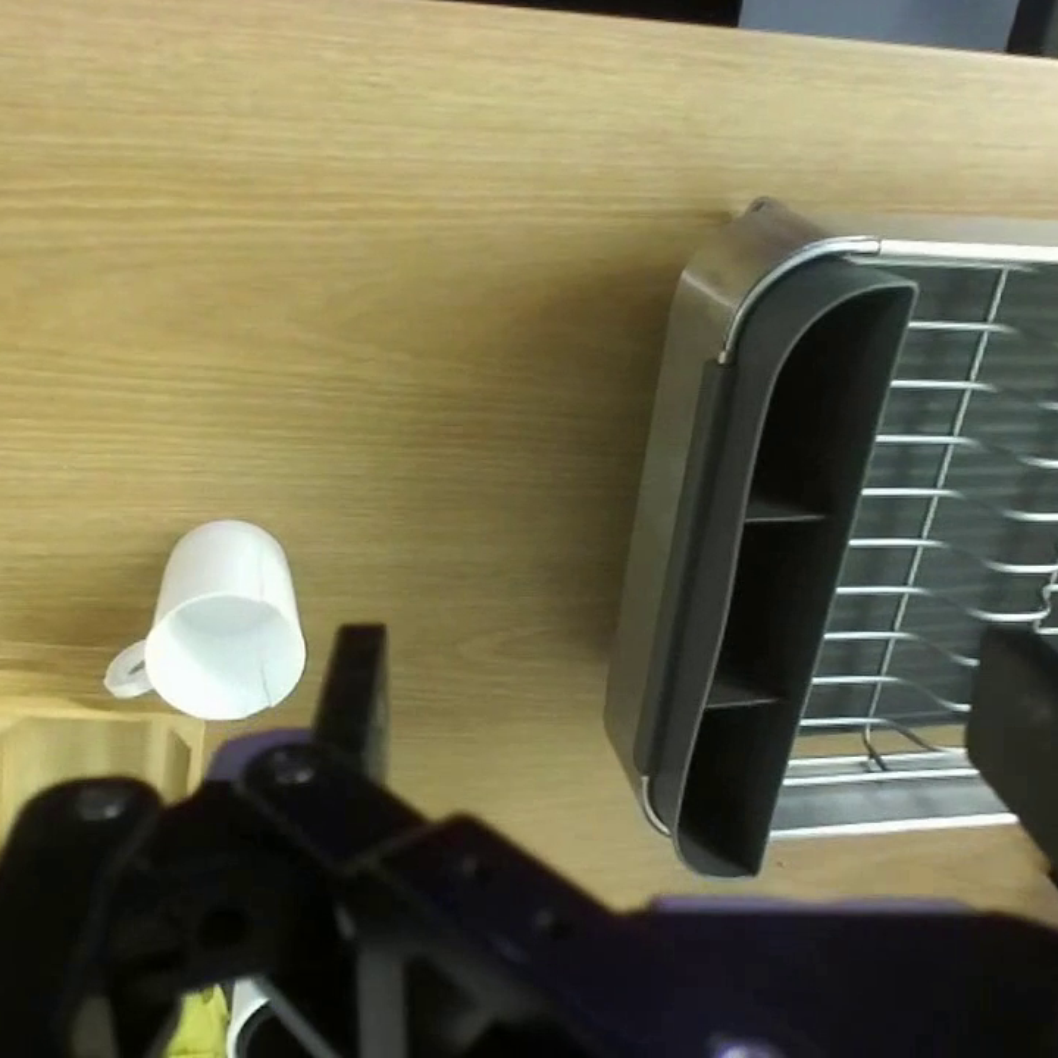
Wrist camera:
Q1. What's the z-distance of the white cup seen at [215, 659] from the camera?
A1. Around 51.8 centimetres.

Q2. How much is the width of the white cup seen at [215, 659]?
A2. Around 7.6 centimetres across.

